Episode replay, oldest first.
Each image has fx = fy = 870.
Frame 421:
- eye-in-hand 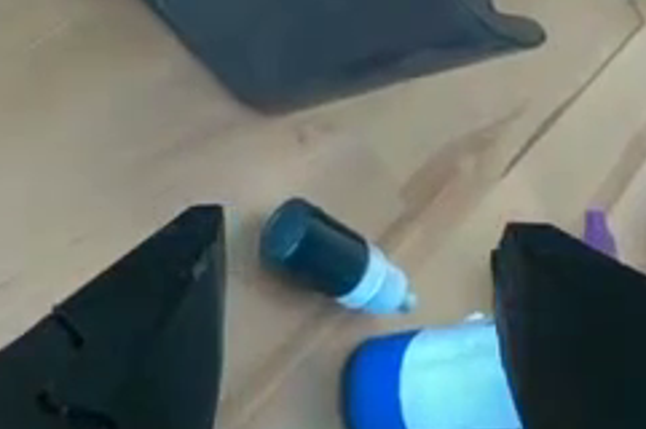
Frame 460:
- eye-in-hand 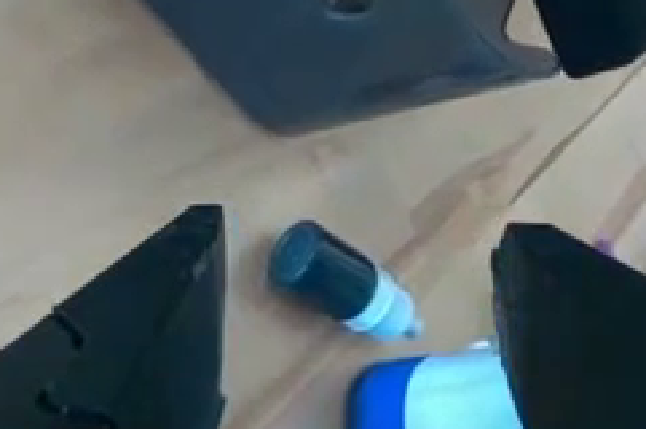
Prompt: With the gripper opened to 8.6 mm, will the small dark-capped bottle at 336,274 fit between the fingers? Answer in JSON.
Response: {"answer": false}

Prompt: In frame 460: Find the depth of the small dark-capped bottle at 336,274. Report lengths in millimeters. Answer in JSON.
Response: {"answer_mm": 224}

